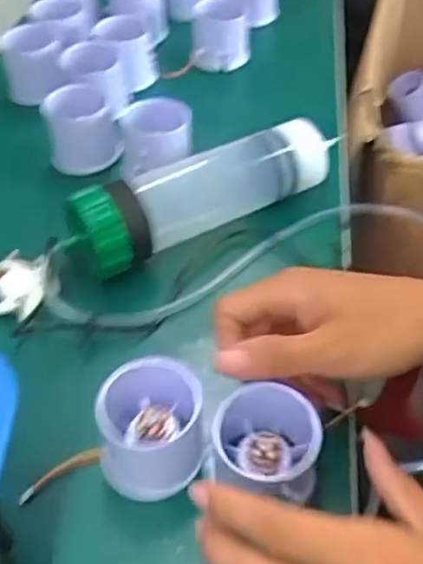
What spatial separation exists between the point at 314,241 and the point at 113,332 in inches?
6.35

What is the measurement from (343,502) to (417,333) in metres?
0.137

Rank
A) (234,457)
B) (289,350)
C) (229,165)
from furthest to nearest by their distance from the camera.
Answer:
(229,165) > (234,457) > (289,350)

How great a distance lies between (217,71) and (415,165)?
22.5cm

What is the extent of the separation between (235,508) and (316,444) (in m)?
0.058

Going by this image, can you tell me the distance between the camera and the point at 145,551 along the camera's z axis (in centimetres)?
35.9

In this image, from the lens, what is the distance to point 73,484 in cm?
37.2

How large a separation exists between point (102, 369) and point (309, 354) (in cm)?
16.3

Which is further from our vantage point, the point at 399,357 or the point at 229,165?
the point at 229,165

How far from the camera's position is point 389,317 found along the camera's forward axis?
32.6cm

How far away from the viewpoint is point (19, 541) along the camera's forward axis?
0.349 meters

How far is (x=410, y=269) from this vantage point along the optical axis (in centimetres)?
62.4

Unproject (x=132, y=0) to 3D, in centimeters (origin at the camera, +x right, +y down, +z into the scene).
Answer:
(-7.8, -27.7, 64.7)

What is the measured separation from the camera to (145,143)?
497 millimetres

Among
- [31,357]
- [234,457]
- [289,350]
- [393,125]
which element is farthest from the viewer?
[393,125]

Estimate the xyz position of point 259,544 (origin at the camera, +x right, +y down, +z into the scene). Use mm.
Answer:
(20, 107, 281)

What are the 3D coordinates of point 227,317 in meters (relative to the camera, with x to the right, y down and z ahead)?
(0.009, 0.018, 0.355)

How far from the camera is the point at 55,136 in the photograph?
562 millimetres

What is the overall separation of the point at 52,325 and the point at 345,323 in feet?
0.612

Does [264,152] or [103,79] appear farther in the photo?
[103,79]

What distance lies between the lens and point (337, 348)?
32.4cm

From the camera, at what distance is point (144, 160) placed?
0.514 meters

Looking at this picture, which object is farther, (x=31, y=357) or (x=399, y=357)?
(x=31, y=357)
